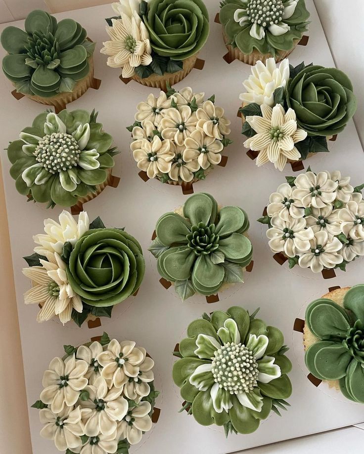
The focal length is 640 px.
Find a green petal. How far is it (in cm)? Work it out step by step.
Position in the image: (242, 418)
Endpoints: (231, 399), (252, 432)
Apparent span = √((252 − 231)² + (432 − 399)²) = 39 px
Actual span ≈ 2.4 cm
Distance from the camera = focal length × actual span ÷ apparent span = 640 × 2.4 ÷ 39 = 39.4 cm
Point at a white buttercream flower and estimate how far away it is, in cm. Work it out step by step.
Position in the image: (52, 289)
Endpoints: (40, 259), (64, 323)
Apparent span = √((64 − 40)² + (323 − 259)²) = 68 px
Actual span ≈ 4.4 cm
Distance from the camera = focal length × actual span ÷ apparent span = 640 × 4.4 ÷ 68 = 41.4 cm
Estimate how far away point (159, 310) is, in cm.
44.0
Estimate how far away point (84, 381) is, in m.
0.403
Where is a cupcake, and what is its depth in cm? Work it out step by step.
Position in the image: (232, 370)
Endpoints: (215, 311), (249, 432)
Apparent span = √((249 − 215)² + (432 − 311)²) = 126 px
Actual span ≈ 7.9 cm
Distance from the camera = focal length × actual span ÷ apparent span = 640 × 7.9 ÷ 126 = 40.1 cm
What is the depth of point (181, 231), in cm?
42.0
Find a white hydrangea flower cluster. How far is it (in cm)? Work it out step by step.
Position in the image: (179, 136)
Endpoints: (133, 156), (224, 116)
Apparent span = √((224 − 133)² + (156 − 116)²) = 99 px
Actual span ≈ 6.8 cm
Distance from the camera = focal length × actual span ÷ apparent span = 640 × 6.8 ÷ 99 = 44.0 cm
